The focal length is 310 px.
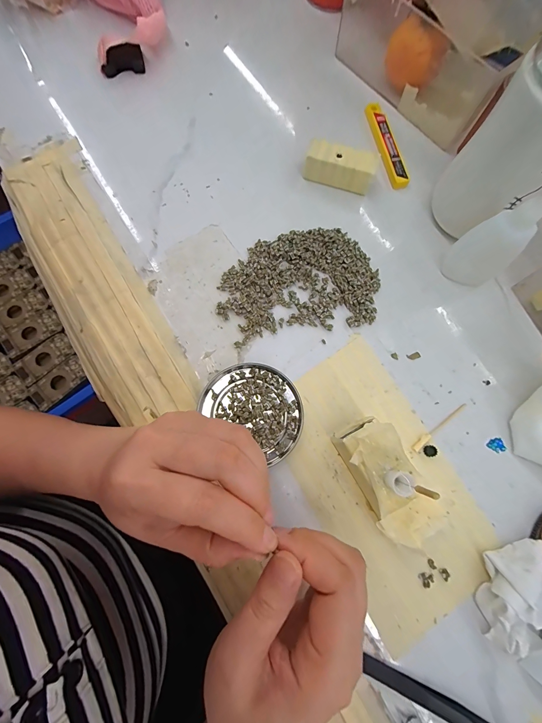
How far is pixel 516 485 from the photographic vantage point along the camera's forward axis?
0.790 ft

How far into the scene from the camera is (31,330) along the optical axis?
54.3cm

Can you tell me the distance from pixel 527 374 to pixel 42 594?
15.35 inches

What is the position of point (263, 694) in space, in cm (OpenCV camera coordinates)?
(-0.4, 15.4, 14.2)

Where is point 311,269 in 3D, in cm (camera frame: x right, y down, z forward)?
(3.6, -8.1, 27.5)

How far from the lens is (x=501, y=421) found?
251 millimetres

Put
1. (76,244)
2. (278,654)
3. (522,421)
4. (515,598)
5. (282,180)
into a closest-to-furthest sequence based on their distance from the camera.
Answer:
(278,654) → (515,598) → (522,421) → (76,244) → (282,180)

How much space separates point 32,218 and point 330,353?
29.4 cm

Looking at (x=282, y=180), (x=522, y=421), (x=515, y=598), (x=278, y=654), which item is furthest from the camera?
(x=282, y=180)

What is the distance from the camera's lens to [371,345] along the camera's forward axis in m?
0.264

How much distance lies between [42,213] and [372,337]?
0.313 metres

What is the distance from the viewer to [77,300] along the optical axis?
25.8 cm

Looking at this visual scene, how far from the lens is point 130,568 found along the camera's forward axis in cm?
30.2

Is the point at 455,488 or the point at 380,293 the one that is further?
the point at 380,293

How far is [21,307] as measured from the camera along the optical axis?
547 mm

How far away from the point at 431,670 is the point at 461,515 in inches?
3.97

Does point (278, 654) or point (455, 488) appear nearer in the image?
point (278, 654)

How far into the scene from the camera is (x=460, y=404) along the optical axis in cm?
25.3

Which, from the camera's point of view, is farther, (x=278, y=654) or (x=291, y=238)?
(x=291, y=238)

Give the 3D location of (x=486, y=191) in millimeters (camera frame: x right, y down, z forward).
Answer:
(170, -134, 244)

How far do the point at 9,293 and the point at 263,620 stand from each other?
662 mm

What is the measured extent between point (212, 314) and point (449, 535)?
0.251 meters

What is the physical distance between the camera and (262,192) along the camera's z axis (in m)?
0.305
